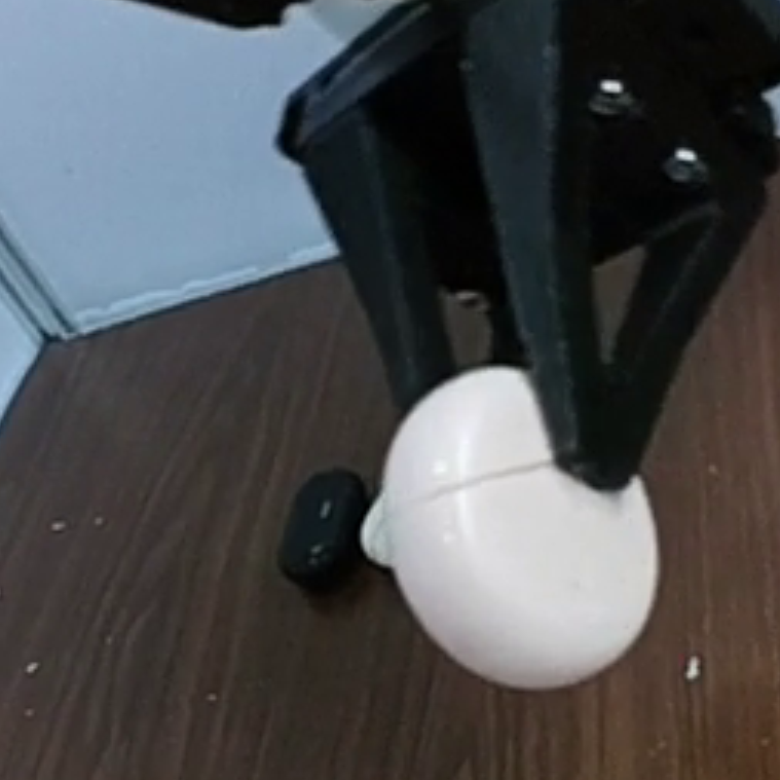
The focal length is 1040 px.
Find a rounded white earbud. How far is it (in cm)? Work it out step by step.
Position in the image: (525, 565)
Opposite edges: (400, 432), (628, 648)
Size in the image = √((628 - 400)² + (648 - 432)²) = 314 px
Real size ≈ 4.6 cm
Depth = focal length × real size / size in the image = 1040 × 4.6 / 314 = 15.2 cm
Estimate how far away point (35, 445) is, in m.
0.70
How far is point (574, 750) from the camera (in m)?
0.37
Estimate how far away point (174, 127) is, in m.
0.74
